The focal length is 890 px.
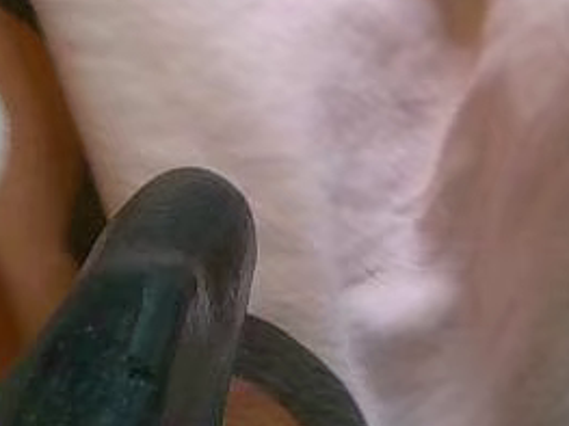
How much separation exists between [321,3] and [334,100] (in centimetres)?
2.2

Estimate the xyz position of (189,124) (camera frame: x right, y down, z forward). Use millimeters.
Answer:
(-17, -16, 155)

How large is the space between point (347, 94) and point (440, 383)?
0.190 feet

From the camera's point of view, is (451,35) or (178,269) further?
(451,35)

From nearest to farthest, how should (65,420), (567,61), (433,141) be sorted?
(65,420), (567,61), (433,141)

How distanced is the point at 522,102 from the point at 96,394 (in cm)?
11.5

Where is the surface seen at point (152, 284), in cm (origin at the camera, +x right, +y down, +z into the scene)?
(-1.1, 0.6, 7.5)

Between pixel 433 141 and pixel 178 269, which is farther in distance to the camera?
pixel 433 141

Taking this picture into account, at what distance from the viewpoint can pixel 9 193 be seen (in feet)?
0.539

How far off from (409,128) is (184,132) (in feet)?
0.160

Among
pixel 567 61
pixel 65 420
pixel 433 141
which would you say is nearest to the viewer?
pixel 65 420

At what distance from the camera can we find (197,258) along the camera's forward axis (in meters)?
0.085

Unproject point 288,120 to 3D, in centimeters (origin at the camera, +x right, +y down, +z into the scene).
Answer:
(0.1, -1.7, 16.0)

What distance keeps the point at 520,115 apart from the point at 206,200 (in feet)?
0.254

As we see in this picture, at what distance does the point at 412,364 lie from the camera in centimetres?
15.8

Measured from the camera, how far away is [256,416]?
15.3 centimetres

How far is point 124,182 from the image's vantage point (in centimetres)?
15.3

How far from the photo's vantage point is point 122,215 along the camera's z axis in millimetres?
100

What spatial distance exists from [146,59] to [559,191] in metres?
0.078

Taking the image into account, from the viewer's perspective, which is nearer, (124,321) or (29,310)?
(124,321)

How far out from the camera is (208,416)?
0.083 meters

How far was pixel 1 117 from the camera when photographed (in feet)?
0.552

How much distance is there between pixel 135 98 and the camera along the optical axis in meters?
0.156
